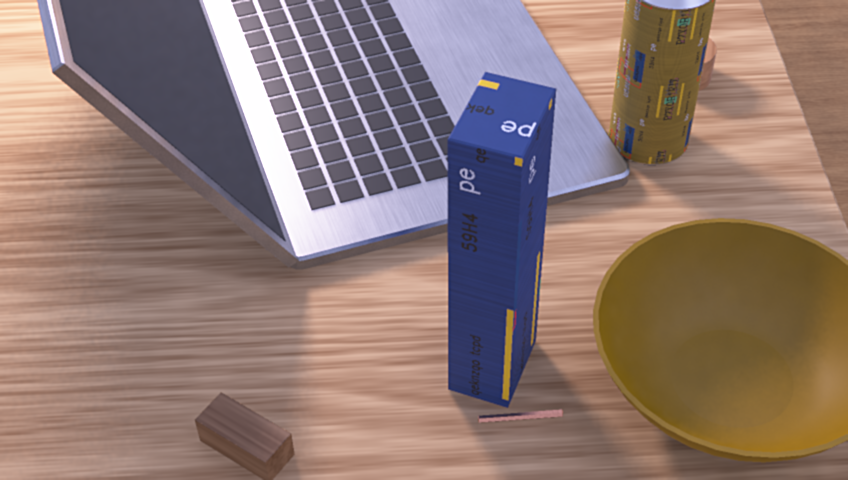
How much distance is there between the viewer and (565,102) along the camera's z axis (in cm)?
85.4

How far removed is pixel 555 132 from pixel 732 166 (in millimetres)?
118

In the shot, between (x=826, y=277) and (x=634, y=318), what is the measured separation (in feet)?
0.365

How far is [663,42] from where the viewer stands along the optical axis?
748 mm

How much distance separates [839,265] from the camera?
706mm

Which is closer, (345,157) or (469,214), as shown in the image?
(469,214)

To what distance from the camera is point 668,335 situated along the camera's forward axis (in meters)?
0.725

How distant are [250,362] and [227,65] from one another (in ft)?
0.839

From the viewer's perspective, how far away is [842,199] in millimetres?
1916

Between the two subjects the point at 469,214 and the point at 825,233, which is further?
the point at 825,233

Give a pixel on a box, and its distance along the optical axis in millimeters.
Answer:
(496, 233), 599 millimeters

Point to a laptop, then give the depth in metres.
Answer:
(317, 106), 0.855 metres

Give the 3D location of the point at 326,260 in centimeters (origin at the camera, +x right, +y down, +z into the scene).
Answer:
(-6.0, 1.3, 76.9)

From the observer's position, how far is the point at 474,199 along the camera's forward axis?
0.588m

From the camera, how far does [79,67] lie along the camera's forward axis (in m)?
0.622

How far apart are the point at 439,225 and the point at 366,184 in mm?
57

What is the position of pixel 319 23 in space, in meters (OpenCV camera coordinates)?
(-0.076, -0.158, 0.917)

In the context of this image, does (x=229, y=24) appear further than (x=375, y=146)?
Yes

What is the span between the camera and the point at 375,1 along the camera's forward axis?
0.932 m
